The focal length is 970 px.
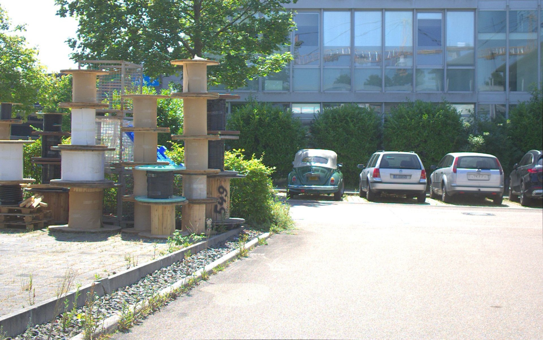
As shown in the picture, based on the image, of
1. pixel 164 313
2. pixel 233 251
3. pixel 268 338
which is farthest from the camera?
pixel 233 251

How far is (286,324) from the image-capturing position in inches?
347

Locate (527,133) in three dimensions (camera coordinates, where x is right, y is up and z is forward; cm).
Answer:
(895, 112, 3367)

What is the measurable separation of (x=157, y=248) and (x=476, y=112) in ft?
85.5

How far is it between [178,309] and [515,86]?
3015 cm

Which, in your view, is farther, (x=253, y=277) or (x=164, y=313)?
(x=253, y=277)

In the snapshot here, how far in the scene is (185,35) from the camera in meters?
27.2

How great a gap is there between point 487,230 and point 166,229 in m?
6.94

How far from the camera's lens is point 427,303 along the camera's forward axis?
9938 millimetres

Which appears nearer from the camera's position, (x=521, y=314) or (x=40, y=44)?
(x=521, y=314)

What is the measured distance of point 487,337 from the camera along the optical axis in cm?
816

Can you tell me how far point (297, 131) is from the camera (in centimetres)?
3381

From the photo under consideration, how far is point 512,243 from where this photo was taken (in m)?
16.3

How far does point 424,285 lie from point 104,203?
21.3 ft

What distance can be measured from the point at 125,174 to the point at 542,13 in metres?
27.1

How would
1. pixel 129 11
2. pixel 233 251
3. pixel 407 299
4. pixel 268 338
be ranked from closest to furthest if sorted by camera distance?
pixel 268 338 < pixel 407 299 < pixel 233 251 < pixel 129 11

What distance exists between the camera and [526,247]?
1571 centimetres

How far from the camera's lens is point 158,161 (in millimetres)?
15792

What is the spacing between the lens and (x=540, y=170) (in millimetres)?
27598

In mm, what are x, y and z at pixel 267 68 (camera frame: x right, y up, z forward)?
(-75, 3145, 31340)

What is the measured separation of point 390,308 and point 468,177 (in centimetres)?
1879

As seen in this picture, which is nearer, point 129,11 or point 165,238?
point 165,238

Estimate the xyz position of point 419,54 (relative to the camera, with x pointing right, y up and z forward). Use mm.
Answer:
(5857, 4350, 37803)
